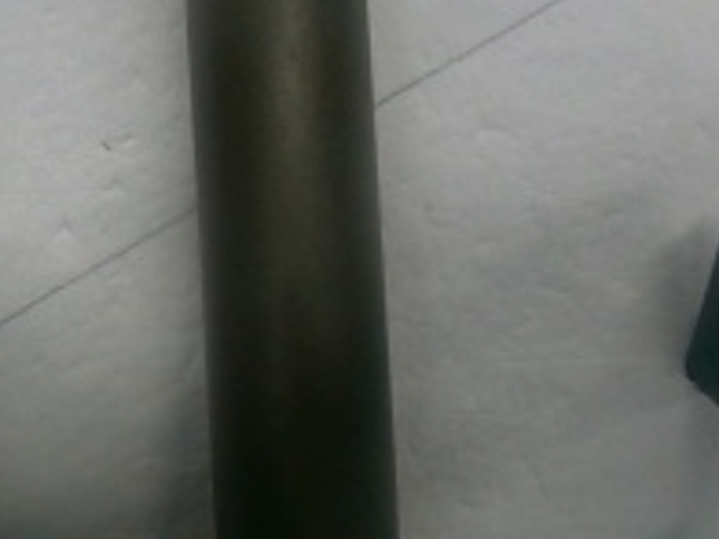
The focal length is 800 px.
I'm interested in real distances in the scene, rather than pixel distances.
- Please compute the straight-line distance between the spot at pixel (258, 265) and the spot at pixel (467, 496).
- 4.1 centimeters.
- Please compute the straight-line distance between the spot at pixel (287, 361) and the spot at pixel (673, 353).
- 5.0 centimeters.
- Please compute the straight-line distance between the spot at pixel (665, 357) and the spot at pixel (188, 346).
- 5.7 centimeters.
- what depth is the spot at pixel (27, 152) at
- 8.8 centimeters.
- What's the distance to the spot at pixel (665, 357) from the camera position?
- 10.0 centimeters.
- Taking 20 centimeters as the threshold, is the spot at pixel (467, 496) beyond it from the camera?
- Nope.
